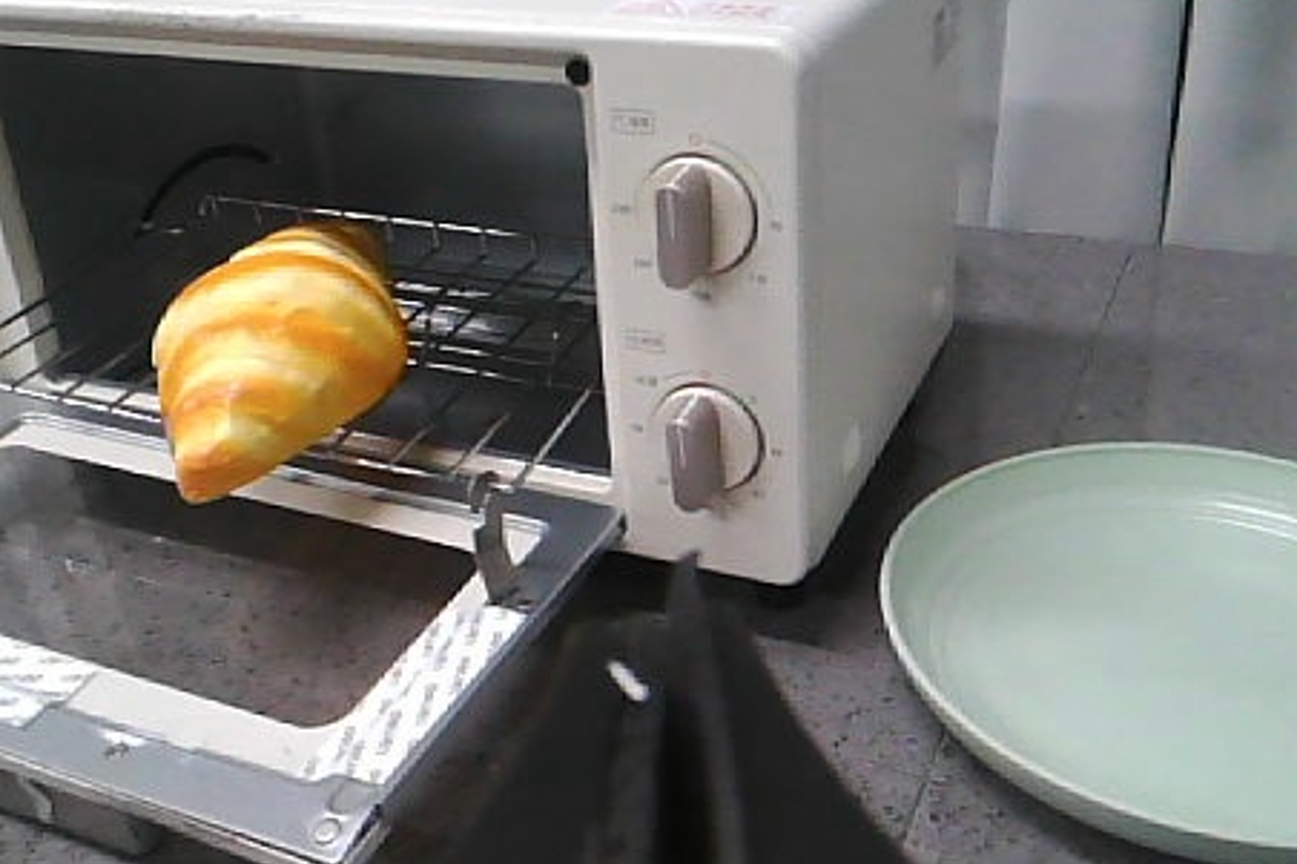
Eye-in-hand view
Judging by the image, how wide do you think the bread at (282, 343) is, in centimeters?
Roughly 8.3 centimeters.
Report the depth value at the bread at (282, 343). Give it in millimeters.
Roughly 442 millimeters.
